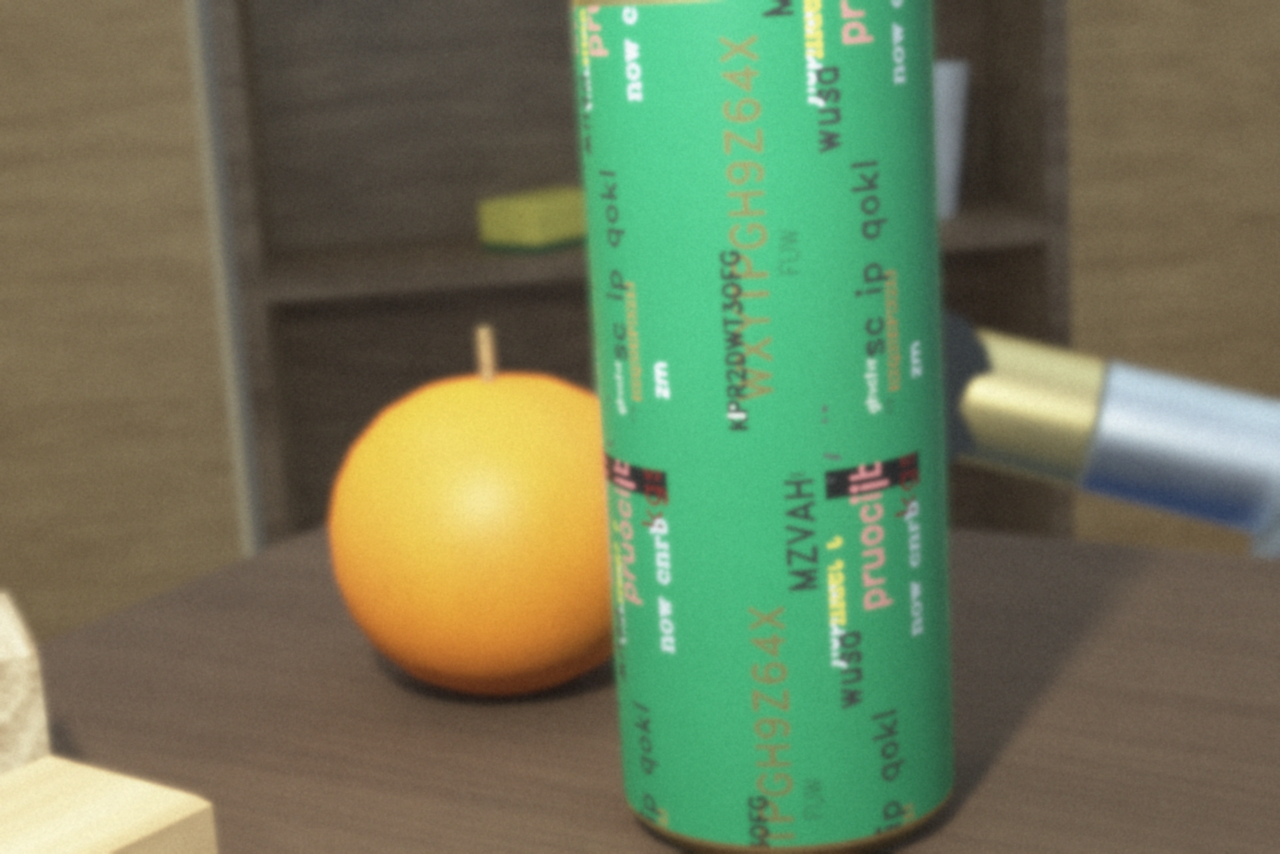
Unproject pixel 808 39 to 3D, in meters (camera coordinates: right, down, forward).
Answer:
(0.023, -0.053, 0.285)

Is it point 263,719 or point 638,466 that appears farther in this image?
point 263,719

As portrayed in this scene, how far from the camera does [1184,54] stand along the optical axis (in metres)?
2.650

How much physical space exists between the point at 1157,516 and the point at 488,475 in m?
2.517

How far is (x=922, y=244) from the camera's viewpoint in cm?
30.3

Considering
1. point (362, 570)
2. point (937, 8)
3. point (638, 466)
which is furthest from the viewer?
point (937, 8)

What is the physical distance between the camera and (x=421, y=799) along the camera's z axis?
0.349 meters

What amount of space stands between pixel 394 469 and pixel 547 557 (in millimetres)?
33

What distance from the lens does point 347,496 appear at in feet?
1.259

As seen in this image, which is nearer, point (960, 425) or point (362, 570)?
point (362, 570)

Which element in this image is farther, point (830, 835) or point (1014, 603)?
point (1014, 603)

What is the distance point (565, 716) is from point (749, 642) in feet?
0.288

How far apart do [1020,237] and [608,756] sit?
47.70 inches

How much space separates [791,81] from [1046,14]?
1260 millimetres

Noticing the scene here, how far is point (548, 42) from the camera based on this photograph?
1608mm

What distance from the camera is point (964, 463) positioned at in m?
1.720

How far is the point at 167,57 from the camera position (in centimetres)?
250.5

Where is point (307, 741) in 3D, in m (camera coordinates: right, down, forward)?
(-0.061, 0.057, 0.379)

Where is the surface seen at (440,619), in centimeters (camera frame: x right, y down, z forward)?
(-3.6, 3.4, 37.2)

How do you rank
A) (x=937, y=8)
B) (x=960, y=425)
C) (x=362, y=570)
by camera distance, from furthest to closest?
1. (x=937, y=8)
2. (x=960, y=425)
3. (x=362, y=570)

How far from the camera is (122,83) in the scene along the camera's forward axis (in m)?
2.505

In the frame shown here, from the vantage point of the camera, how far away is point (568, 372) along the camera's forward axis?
5.463 feet
